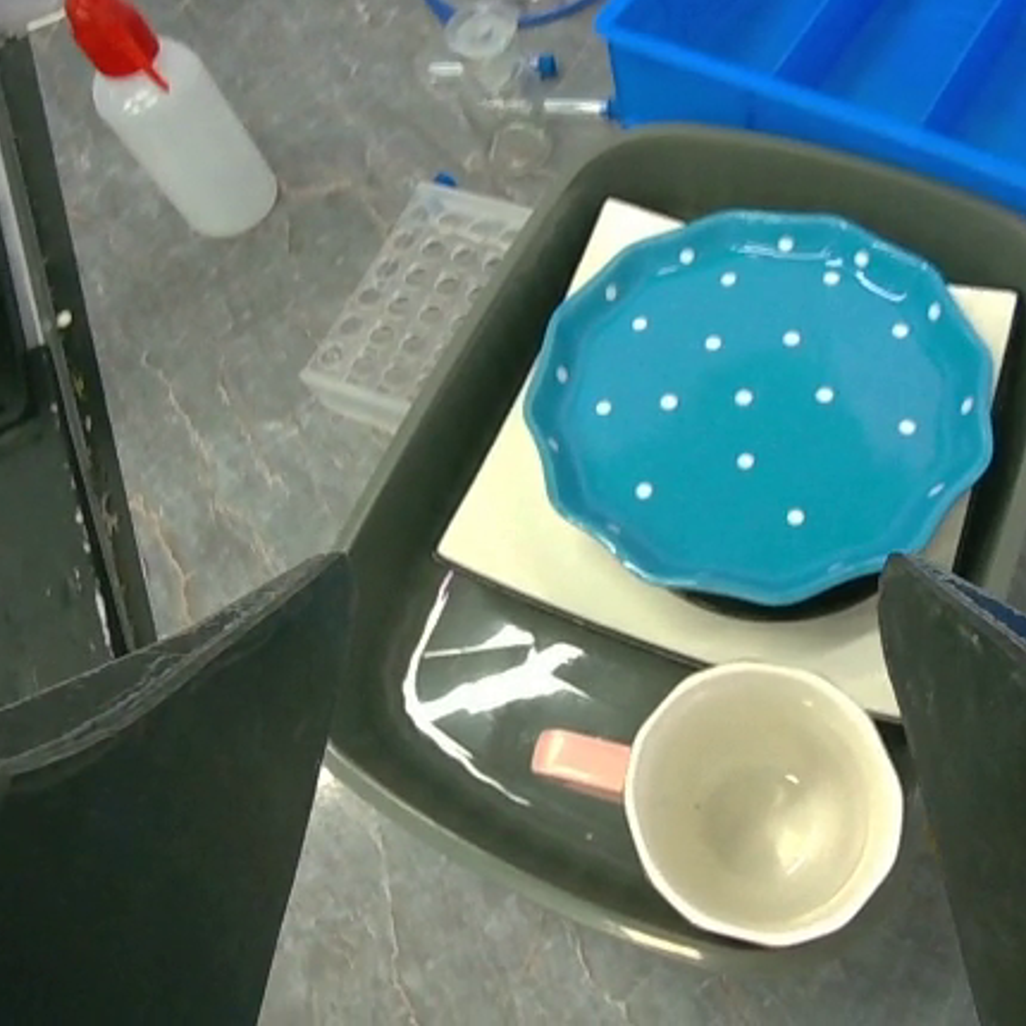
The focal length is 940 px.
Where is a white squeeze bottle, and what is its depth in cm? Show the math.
Location: (161, 101)
Opposite edges: (123, 140), (206, 72)
Size in pixels = sqrt((206 - 123)^2 + (140 - 72)^2) = 107 px
Real size ≈ 5.6 cm
Depth = focal length * real size / size in pixels = 940 * 5.6 / 107 = 49.2 cm
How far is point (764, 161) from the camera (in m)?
0.467
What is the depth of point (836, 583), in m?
0.347
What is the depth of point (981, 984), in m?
0.111
